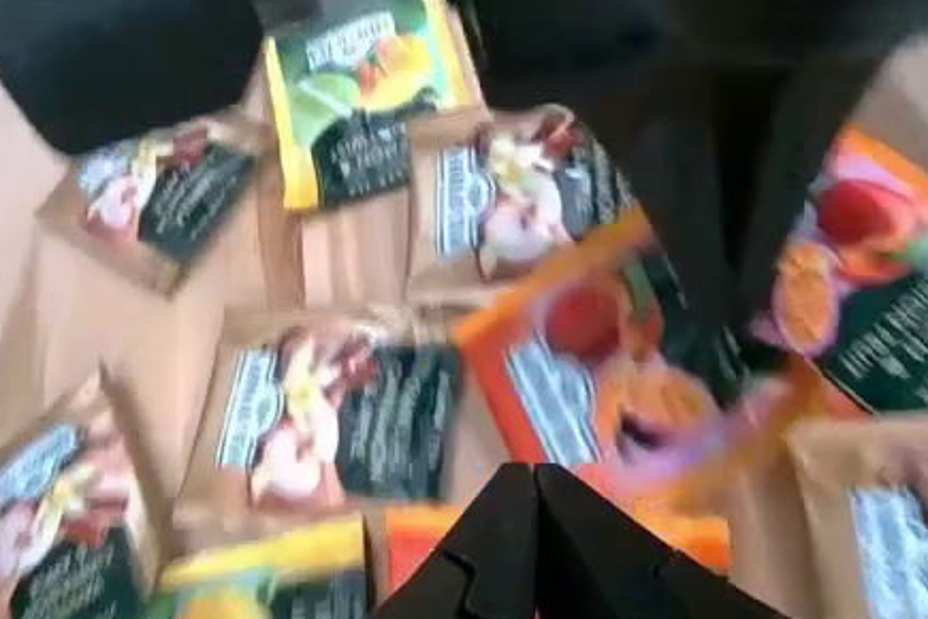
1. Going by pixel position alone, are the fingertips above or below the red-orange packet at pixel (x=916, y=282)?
below
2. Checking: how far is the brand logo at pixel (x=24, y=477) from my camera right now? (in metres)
roughly 0.207m
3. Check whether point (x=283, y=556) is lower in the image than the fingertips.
yes
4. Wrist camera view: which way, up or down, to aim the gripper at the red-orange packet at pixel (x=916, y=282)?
up
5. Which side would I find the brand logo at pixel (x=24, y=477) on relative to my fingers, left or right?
left
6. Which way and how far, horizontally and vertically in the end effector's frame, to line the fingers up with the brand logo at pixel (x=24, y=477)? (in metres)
0.147m left and 0.048m down
